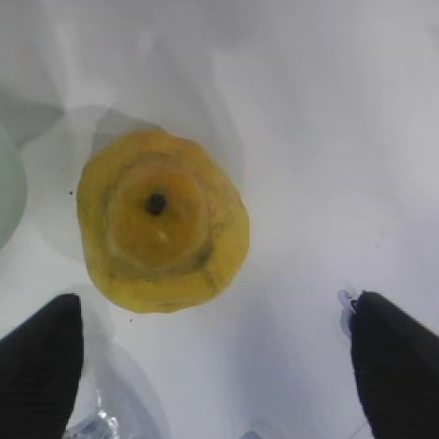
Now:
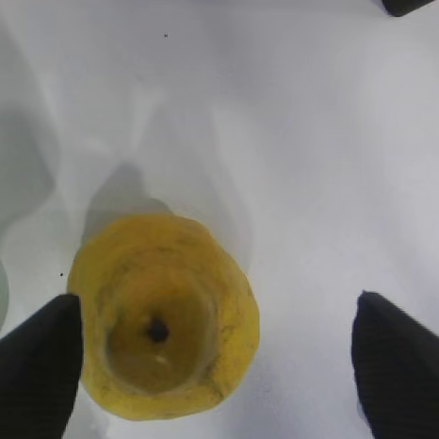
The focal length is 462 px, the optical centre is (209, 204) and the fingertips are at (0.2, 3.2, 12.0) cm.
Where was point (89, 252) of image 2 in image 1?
[95, 162]
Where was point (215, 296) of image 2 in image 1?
[208, 193]
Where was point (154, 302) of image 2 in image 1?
[154, 183]
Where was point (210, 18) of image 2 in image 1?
out of view
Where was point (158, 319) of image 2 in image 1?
[157, 194]
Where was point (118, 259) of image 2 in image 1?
[121, 162]
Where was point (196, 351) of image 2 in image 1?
[191, 228]
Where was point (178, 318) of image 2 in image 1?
[175, 197]
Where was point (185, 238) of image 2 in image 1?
[181, 148]
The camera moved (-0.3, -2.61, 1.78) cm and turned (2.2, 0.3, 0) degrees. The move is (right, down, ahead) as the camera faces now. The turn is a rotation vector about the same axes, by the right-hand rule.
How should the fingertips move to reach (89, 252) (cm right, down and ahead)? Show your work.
In image 1: (95, 162)
Lens distortion: small
Corrected for the turn = (95, 162) rotated by (-2.2, -0.3, 0) degrees = (93, 180)
Disparity in y = 180 - 252 = -72 px
Pixels from centre = 180 - 204 = -24 px
Depth = (focal length × move down - pixels from centre × move ahead) / disparity = (462 × (-2.61) - (-24) × 1.78) / (-72) = (-1205.82 - (-42.72)) / (-72) = -1163.1 / (-72) = 16.2 cm
Right of the camera = (x - centre x) × depth / focal length = (89 - 209) × 16.2 / 462 = -4.2 cm
Down from the camera = (y - centre y) × depth / focal length = (252 - 204) × 16.2 / 462 = 1.7 cm
From the fingertips = (right, down, depth) - fingertips = (-4.2, 1.7, 16.2) - (0.2, 3.2, 12.0) = (-4.4, -1.5, 4.2) cm
Is that point where the fingertips would close? no
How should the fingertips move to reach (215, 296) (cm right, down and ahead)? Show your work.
In image 1: (208, 193)
Lens distortion: small
Corrected for the turn = (208, 193) rotated by (-2.2, -0.3, 0) degrees = (206, 211)
Disparity in y = 211 - 296 = -85 px
Pixels from centre = 211 - 204 = 7 px
Depth = (focal length × move down - pixels from centre × move ahead) / disparity = (462 × (-2.61) - 7 × 1.78) / (-85) = (-1205.82 - 12.46) / (-85) = -1218.28 / (-85) = 14.3 cm
Right of the camera = (x - centre x) × depth / focal length = (215 - 209) × 14.3 / 462 = 0.2 cm
Down from the camera = (y - centre y) × depth / focal length = (296 - 204) × 14.3 / 462 = 2.8 cm
From the fingertips = (right, down, depth) - fingertips = (0.2, 2.8, 14.3) - (0.2, 3.2, 12.0) = (0.0, -0.4, 2.3) cm
Is that point where the fingertips would close? no
